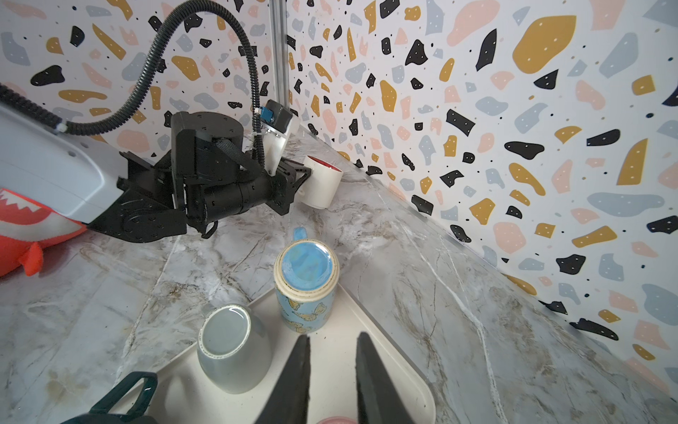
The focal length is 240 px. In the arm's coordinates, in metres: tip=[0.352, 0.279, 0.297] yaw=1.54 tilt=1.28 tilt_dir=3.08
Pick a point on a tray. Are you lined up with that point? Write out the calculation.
Tray: at (189, 399)
Where the gripper would land if lowered vertically: below the picture
Error right in the picture ≈ -0.153 m
Error up in the picture ≈ 0.027 m
Picture right, in the arm's axes = (cos(yaw), sin(yaw)) = (cos(1.54), sin(1.54)) = (0.031, 1.000)
Picture up, in the arm's axes = (-sin(yaw), cos(yaw)) = (-1.000, 0.031)
Move = error right * picture right + error up * picture up = -0.153 * (0.031, 1.000) + 0.027 * (-1.000, 0.031) = (-0.032, -0.152) m
Target = tip + move = (0.352, 0.279) + (-0.032, -0.152) = (0.320, 0.127) m
Length of the move = sqrt((-0.032)^2 + (-0.152)^2) = 0.155 m
Lined up (within 0.02 m)? 0.155 >= 0.02, so no
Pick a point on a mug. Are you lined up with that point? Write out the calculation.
Mug: at (234, 345)
Where the gripper would land if lowered vertically: below the picture
Error right in the picture ≈ -0.088 m
Error up in the picture ≈ 0.054 m
Picture right, in the arm's axes = (cos(yaw), sin(yaw)) = (cos(1.54), sin(1.54)) = (0.031, 1.000)
Picture up, in the arm's axes = (-sin(yaw), cos(yaw)) = (-1.000, 0.031)
Move = error right * picture right + error up * picture up = -0.088 * (0.031, 1.000) + 0.054 * (-1.000, 0.031) = (-0.057, -0.086) m
Target = tip + move = (0.352, 0.279) + (-0.057, -0.086) = (0.295, 0.193) m
Length of the move = sqrt((-0.057)^2 + (-0.086)^2) = 0.103 m
Lined up (within 0.02 m)? 0.103 >= 0.02, so no
